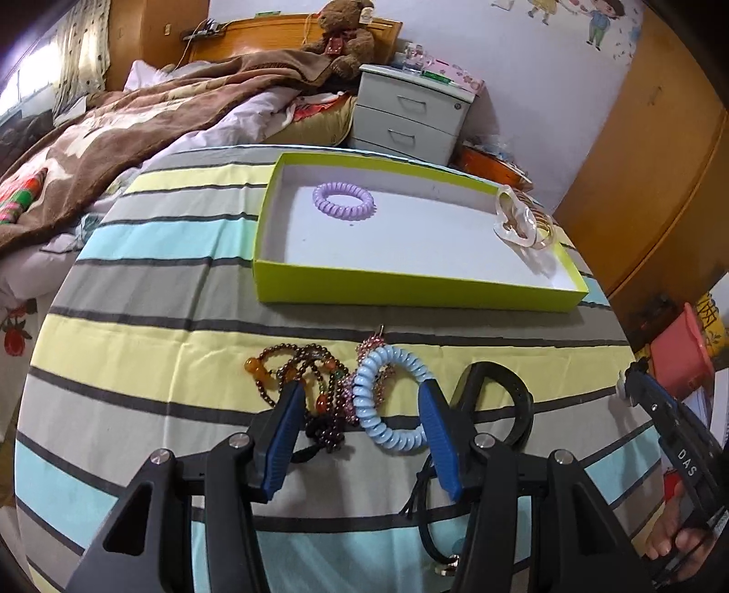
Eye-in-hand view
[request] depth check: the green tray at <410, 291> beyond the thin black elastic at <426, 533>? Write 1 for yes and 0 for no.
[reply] 1
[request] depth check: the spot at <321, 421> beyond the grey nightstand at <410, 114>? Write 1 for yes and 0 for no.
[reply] 0
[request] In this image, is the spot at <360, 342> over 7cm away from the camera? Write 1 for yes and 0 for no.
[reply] 1
